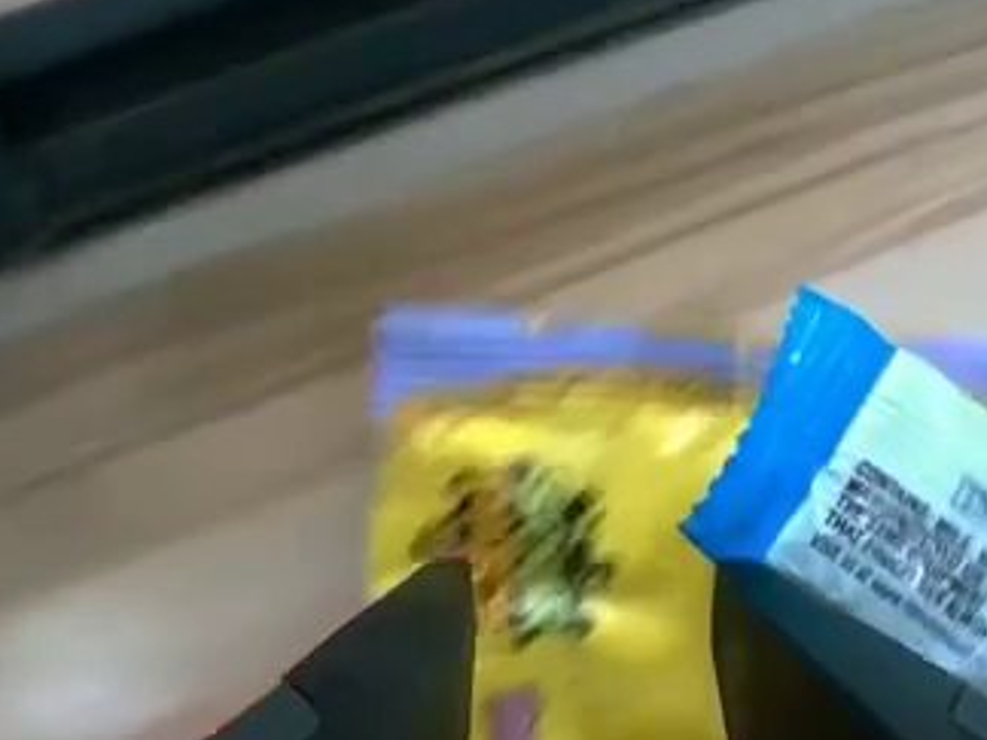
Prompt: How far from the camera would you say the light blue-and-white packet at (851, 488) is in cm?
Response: Roughly 11 centimeters.

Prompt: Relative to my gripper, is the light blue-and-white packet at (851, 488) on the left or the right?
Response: Right!

